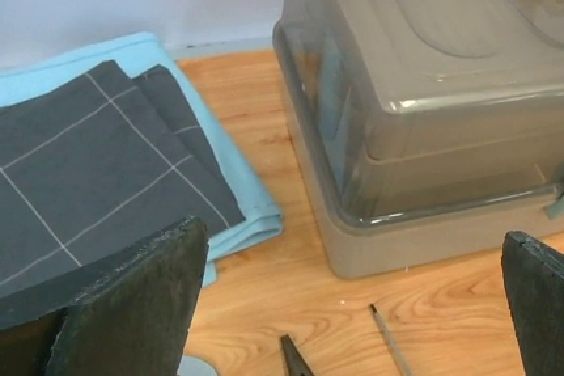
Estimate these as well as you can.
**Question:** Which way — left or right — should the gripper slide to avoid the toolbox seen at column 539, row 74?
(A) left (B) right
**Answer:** (A) left

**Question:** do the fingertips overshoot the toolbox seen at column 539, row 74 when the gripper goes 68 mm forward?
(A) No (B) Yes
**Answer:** (A) No

